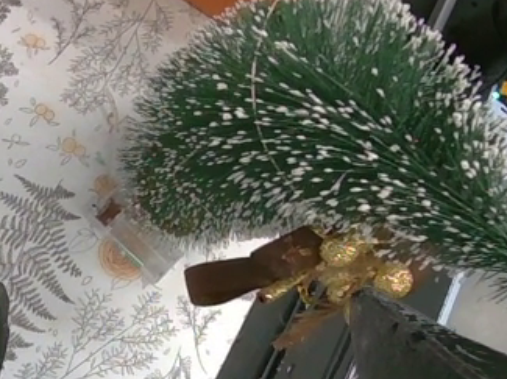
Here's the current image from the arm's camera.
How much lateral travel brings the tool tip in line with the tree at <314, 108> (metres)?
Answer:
right by 0.036m
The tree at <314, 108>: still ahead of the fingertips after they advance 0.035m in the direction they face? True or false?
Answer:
true
